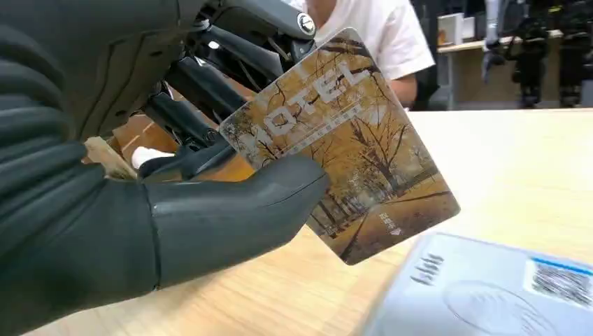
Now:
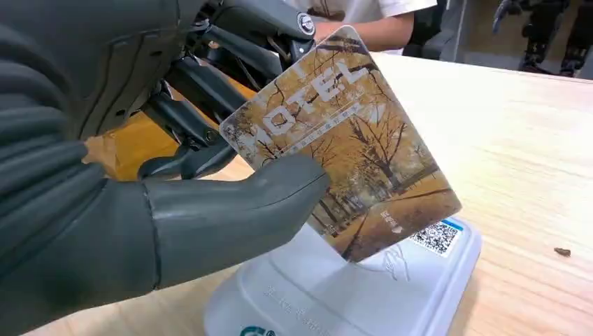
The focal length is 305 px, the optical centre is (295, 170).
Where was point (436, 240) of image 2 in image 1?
[572, 292]
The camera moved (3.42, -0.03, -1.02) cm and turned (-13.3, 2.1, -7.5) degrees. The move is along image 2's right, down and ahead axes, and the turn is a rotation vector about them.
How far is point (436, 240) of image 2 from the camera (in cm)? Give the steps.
In image 1: (572, 292)
Lens distortion: small
Corrected for the turn = (572, 292) rotated by (13.3, -2.1, 7.5) degrees = (522, 244)
Disparity in x = 522 − 436 = 86 px
Pixels from centre = 522 − 295 = 227 px
Depth = (focal length × move right − pixels from centre × move ahead) ÷ disparity = (305 × 3.42 − 227 × (-1.02)) ÷ 86 = (1043.1 − (-231.54)) ÷ 86 = 1274.64 ÷ 86 = 14.8 cm
